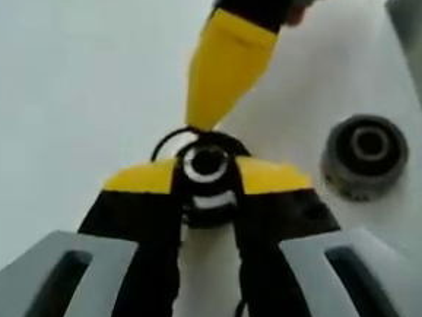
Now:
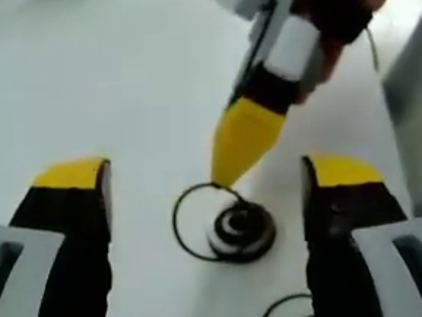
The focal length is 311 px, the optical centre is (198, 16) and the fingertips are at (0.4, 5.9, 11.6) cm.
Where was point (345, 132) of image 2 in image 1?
[347, 60]
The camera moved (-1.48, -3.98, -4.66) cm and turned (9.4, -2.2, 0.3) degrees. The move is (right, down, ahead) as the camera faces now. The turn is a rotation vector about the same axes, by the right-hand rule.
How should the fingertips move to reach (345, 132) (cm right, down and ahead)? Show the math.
In image 1: (347, 60)
Lens distortion: too large to triangulate
Depth ~ 23.3 cm
Right of the camera ~ 12.6 cm
Down from the camera ~ 10.0 cm
Offset = (right, down, depth) - fingertips = (12.6, 10.0, 23.3) - (0.4, 5.9, 11.6) = (12.2, 4.1, 11.7) cm
Between the fingers? no
